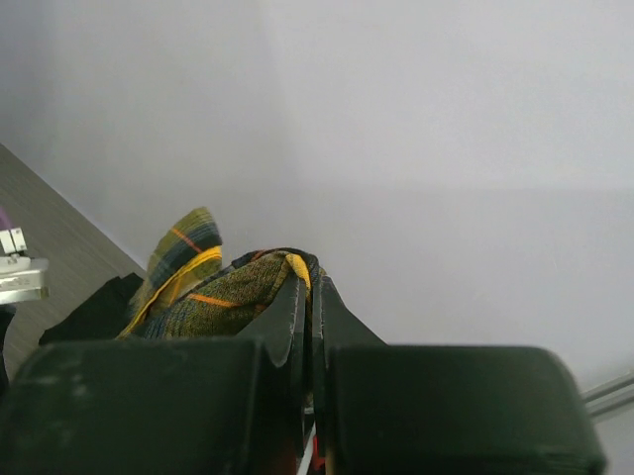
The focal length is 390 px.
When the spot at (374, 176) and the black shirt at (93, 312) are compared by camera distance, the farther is the black shirt at (93, 312).
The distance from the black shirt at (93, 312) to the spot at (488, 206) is 65.5 centimeters.
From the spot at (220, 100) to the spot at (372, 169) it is 25.6 centimeters.
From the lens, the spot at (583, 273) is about 52.5 centimeters away.
